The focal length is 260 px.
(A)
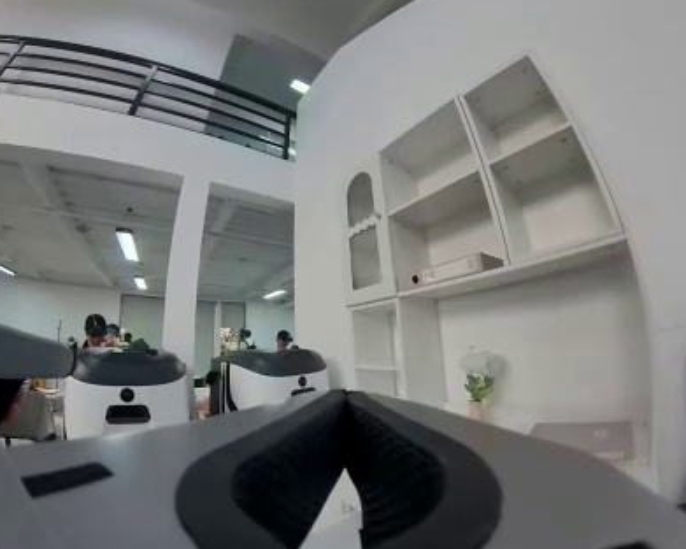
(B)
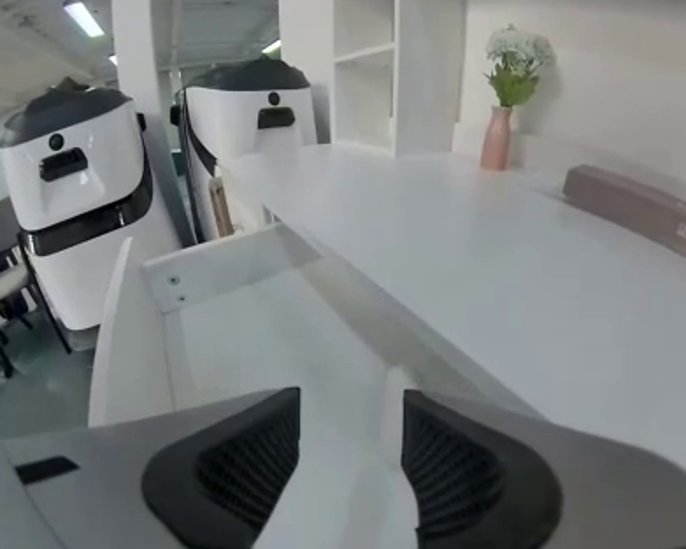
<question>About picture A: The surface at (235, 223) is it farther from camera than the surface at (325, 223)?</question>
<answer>yes</answer>
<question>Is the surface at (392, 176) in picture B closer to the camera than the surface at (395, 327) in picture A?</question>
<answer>yes</answer>
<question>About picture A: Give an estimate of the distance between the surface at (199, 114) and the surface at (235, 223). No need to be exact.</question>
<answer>~5 feet</answer>
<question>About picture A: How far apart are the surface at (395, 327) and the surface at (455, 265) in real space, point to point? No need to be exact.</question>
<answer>~2 feet</answer>
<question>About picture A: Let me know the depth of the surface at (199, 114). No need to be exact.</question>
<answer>~8 feet</answer>
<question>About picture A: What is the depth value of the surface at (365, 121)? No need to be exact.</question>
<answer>~5 feet</answer>
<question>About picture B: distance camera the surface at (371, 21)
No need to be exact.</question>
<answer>~2 feet</answer>
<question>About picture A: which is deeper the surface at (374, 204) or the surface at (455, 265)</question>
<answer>the surface at (374, 204)</answer>
